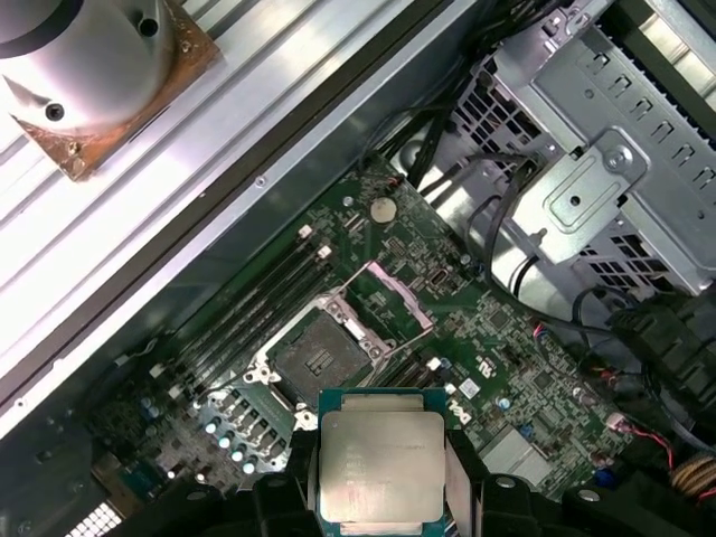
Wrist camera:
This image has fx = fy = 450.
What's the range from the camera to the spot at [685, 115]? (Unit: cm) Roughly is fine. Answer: approx. 27 cm
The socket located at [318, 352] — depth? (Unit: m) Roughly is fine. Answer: approx. 0.34 m
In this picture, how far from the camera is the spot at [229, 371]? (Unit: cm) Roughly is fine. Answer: approx. 33 cm
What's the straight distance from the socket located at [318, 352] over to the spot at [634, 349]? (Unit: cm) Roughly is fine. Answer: approx. 22 cm
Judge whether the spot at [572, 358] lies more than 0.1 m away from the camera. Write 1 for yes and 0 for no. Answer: 1
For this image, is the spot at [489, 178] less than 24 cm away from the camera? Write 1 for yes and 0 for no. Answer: 0
